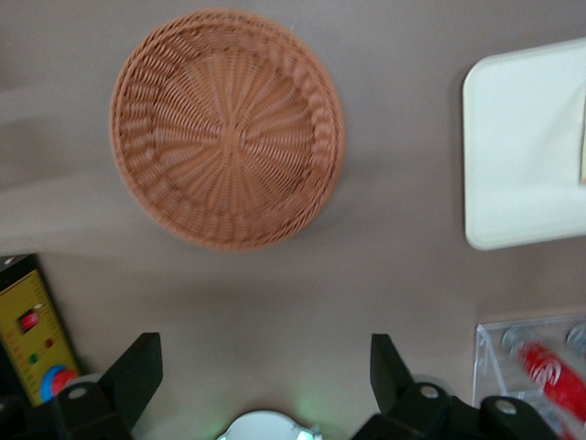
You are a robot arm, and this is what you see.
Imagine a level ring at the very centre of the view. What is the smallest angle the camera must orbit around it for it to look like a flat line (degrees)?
70 deg.
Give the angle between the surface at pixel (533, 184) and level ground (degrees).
0 deg.
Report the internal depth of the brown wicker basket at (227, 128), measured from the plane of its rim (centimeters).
4 cm.
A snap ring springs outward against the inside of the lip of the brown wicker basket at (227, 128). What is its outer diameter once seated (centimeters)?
28 cm.
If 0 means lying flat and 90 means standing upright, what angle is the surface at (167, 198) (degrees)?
54 deg.
